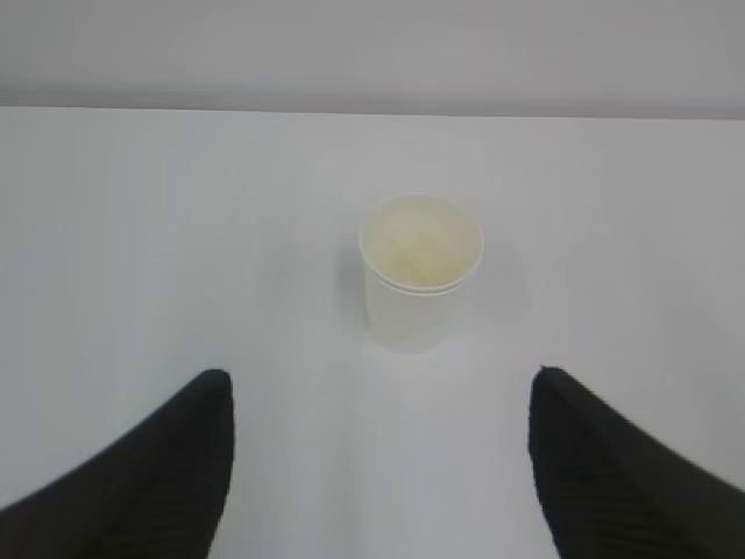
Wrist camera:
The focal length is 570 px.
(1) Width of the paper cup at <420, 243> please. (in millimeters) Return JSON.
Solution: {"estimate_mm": 60}
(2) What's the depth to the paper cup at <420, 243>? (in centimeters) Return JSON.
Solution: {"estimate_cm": 35.5}
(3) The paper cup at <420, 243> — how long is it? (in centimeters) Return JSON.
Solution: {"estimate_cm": 10.1}
